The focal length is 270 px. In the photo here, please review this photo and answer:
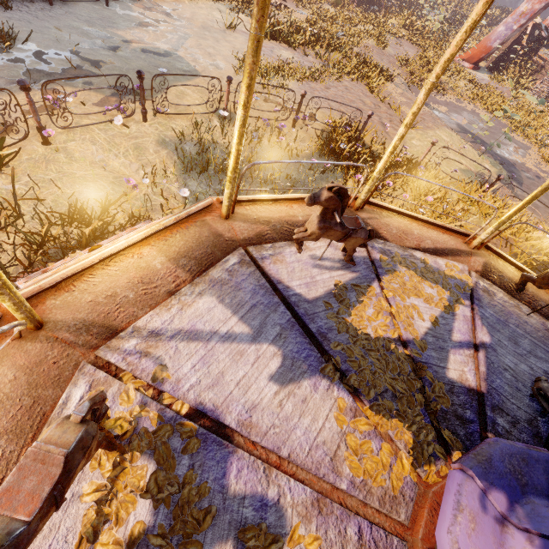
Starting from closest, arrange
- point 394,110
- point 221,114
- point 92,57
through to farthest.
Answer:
1. point 221,114
2. point 92,57
3. point 394,110

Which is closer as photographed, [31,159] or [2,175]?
[2,175]

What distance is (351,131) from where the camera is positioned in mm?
8117

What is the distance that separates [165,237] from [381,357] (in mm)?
2438

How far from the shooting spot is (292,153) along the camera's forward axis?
7.16 metres

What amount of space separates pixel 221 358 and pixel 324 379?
2.99 feet

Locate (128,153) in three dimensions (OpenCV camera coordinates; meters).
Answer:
(-2.92, -2.42, 5.48)

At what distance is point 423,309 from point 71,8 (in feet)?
44.0

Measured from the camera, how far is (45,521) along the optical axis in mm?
1130

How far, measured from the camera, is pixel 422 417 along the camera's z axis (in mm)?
2436

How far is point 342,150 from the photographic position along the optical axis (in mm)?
7391

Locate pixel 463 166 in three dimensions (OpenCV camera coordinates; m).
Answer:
(6.66, -3.79, 9.66)

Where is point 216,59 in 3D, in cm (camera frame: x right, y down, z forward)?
(-198, -736, 941)

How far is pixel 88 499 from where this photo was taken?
1.57 meters

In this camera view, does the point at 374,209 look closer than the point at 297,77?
Yes

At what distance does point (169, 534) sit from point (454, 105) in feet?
72.4

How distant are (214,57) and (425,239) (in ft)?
32.4

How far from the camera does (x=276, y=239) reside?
3.28m

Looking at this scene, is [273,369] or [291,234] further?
[291,234]

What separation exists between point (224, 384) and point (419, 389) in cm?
186

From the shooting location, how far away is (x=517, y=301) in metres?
3.80

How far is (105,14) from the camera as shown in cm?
930

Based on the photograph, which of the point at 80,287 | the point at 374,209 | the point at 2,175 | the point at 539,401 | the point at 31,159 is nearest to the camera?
the point at 80,287
